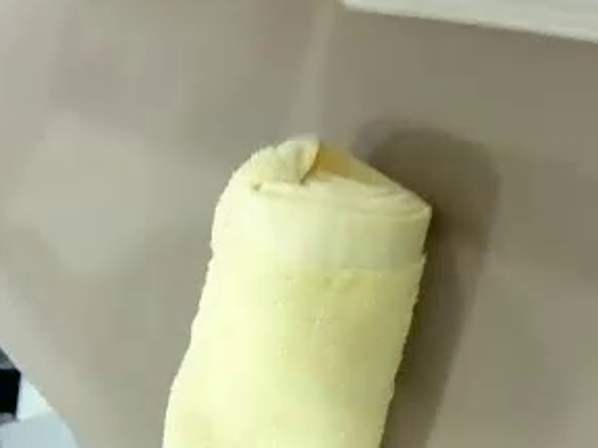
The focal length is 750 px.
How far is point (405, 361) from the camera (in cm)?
31.0
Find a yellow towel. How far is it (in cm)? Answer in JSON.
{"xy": [283, 384], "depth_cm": 26.9}
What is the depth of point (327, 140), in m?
0.340
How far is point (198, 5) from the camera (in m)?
0.411
